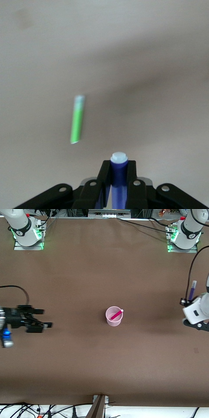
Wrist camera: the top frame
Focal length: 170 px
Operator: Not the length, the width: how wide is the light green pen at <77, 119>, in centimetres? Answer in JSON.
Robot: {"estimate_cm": 2.5}
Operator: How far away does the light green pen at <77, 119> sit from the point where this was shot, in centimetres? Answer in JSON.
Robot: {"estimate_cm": 40.8}
